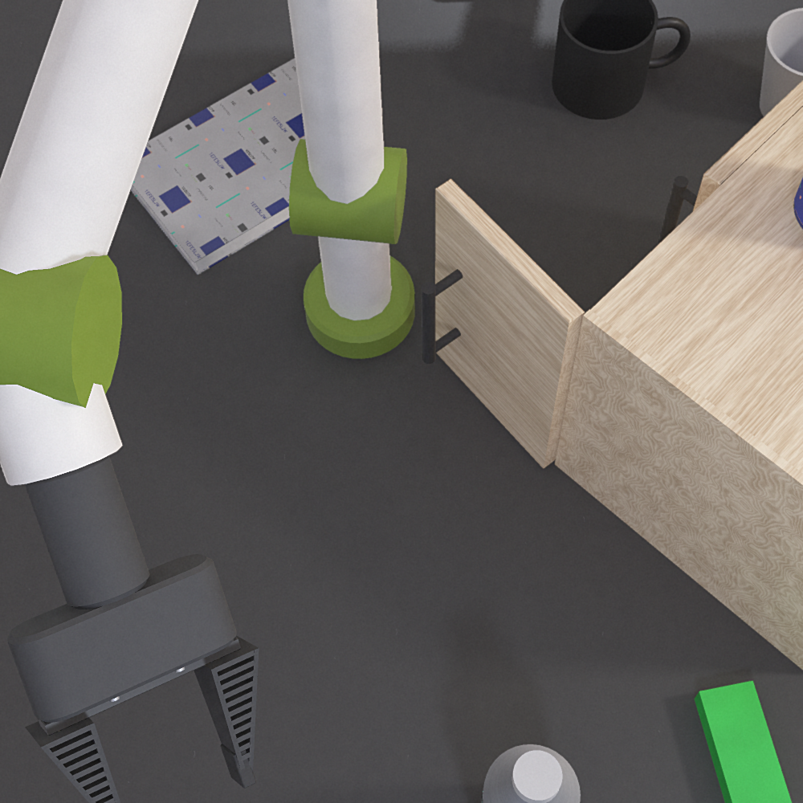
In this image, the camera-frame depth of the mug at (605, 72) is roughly 120.9 centimetres.
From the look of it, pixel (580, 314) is 89.4 centimetres from the camera.
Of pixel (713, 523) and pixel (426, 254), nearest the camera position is pixel (713, 523).
